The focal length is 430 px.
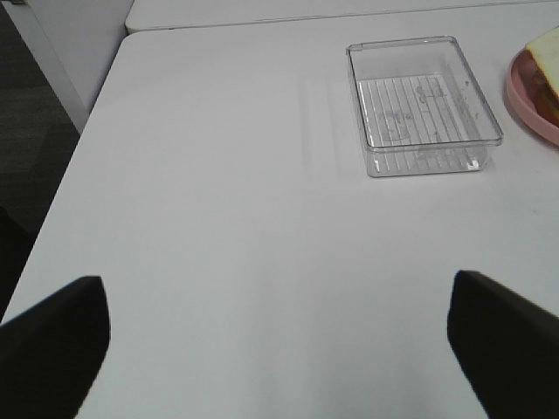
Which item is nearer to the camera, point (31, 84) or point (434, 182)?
point (434, 182)

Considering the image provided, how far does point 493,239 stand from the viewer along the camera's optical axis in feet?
1.334

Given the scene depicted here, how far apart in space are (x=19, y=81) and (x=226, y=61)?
5.619 feet

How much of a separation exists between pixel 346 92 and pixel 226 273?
0.294 meters

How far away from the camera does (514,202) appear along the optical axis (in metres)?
0.433

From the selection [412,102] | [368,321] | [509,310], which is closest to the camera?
[509,310]

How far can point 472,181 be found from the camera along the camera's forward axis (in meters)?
0.454

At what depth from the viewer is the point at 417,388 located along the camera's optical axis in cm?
32.8

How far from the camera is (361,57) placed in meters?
0.554

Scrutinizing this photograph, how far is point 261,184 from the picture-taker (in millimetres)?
471

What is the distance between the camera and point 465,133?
49.9 centimetres

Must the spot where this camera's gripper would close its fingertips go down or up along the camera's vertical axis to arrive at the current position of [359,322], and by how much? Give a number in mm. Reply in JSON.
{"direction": "down", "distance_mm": 80}

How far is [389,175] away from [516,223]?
0.418 feet

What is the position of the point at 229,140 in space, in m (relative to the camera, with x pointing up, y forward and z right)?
(0.061, 0.521, -0.058)

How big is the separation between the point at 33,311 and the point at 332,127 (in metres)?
0.455

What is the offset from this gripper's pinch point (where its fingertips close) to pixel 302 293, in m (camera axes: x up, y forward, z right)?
(-0.061, 0.264, 0.022)

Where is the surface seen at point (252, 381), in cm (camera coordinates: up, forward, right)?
(-15.0, 34.0, -1.9)

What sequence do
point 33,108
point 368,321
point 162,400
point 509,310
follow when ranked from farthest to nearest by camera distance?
point 33,108, point 368,321, point 162,400, point 509,310

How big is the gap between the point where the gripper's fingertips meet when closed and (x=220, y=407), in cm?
25.2

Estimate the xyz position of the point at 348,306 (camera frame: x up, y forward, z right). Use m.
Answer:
(-0.101, 0.373, 0.061)

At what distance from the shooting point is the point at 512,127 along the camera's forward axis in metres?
0.499

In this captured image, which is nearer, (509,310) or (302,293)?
(509,310)

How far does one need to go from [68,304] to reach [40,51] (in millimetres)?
518

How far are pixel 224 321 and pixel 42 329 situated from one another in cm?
29.6

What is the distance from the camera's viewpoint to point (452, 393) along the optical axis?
324mm

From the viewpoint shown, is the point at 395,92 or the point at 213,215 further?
the point at 395,92

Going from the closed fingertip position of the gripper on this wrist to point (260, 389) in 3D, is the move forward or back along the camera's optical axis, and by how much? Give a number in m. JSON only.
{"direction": "forward", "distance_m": 0.215}
